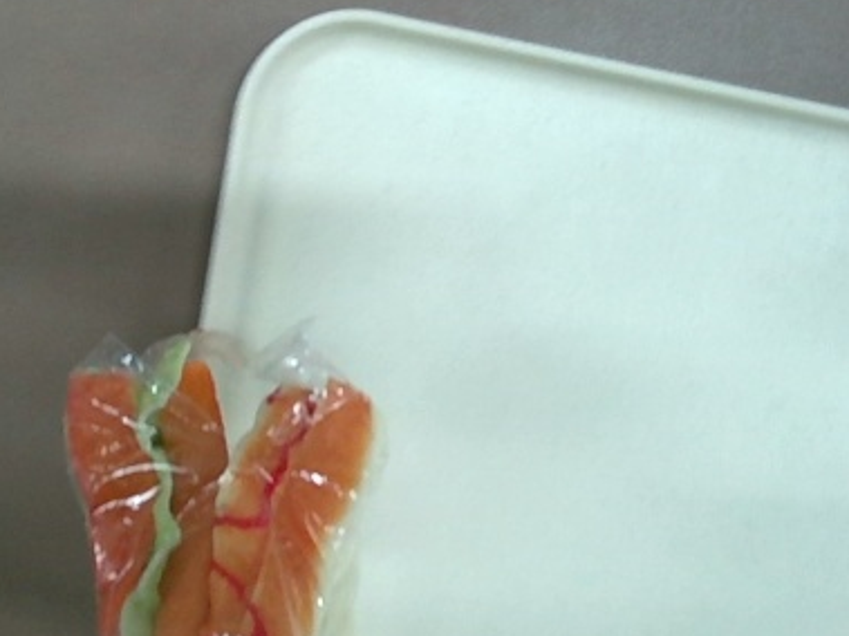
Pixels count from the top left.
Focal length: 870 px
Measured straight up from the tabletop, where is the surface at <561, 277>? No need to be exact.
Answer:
Its height is 0 mm.
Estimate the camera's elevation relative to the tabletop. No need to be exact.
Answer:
It's 276 mm up.
